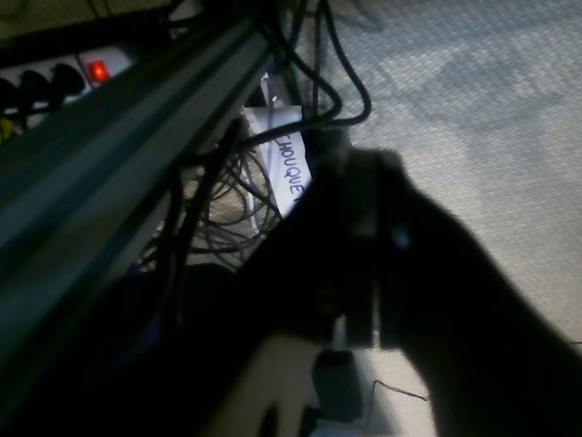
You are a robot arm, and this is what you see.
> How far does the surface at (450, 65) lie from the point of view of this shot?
~524 mm
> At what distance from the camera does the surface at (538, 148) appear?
~552 mm
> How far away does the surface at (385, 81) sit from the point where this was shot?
~550 mm
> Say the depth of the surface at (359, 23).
~522 mm
